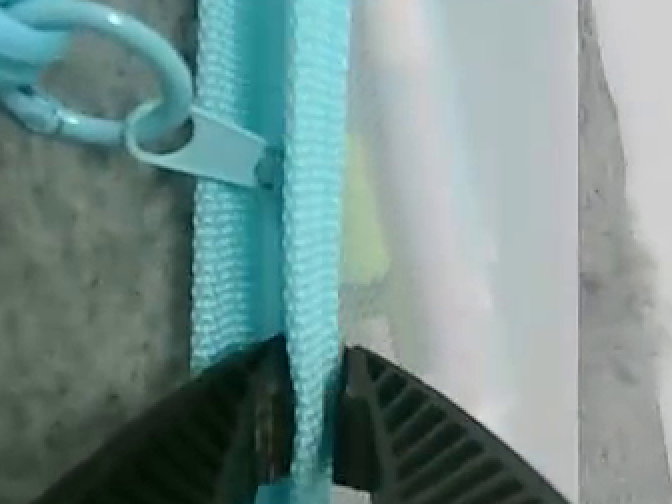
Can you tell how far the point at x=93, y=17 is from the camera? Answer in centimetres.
The camera sees the point at x=93, y=17 at a depth of 10.4 cm.

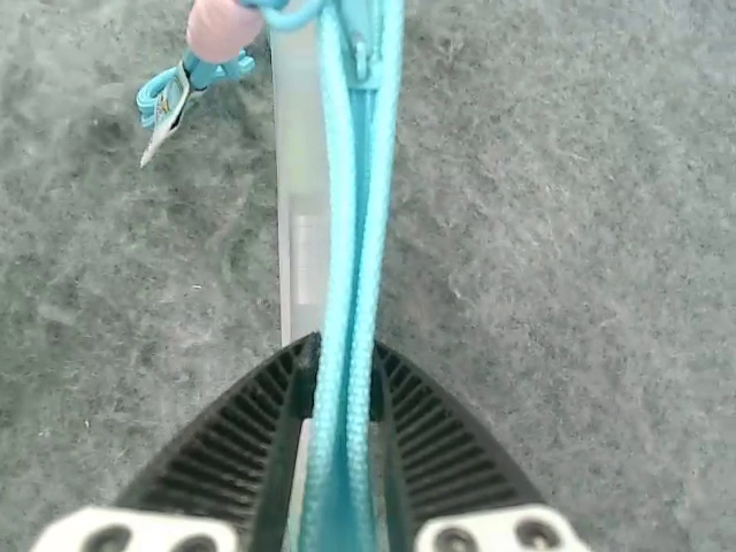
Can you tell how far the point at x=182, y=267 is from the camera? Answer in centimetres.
The camera sees the point at x=182, y=267 at a depth of 19.7 cm.

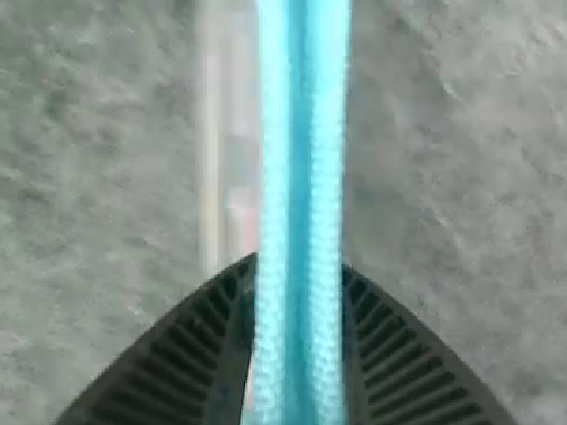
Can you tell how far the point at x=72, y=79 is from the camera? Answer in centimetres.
The camera sees the point at x=72, y=79 at a depth of 18.1 cm.

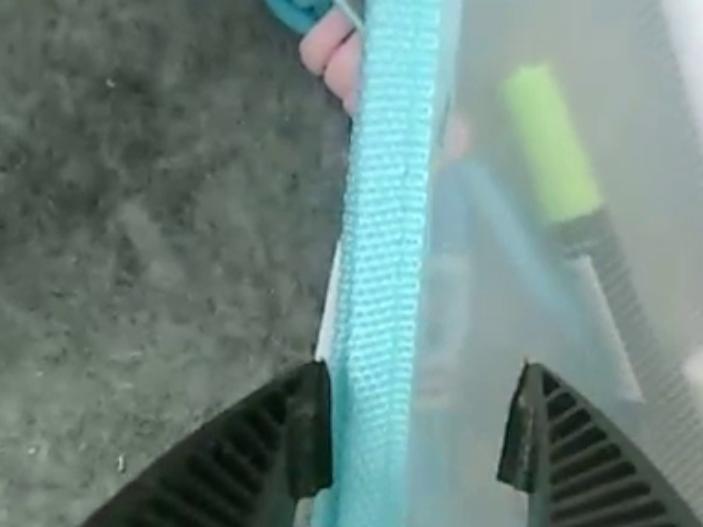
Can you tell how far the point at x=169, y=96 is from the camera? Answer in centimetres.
The camera sees the point at x=169, y=96 at a depth of 14.5 cm.

